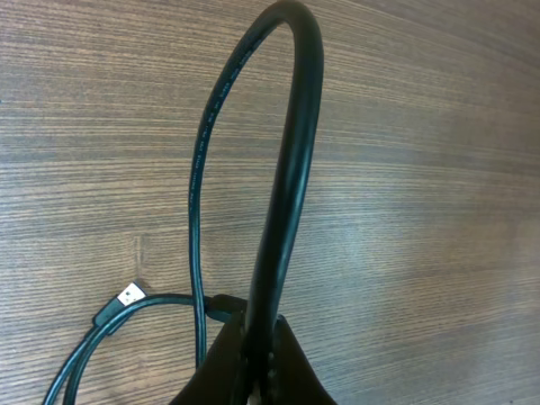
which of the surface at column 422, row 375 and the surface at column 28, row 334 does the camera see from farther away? The surface at column 422, row 375.
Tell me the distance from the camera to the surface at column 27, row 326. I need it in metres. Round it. 0.19m.
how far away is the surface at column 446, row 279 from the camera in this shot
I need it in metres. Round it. 0.34m.
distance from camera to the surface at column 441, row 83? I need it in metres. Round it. 0.35m.
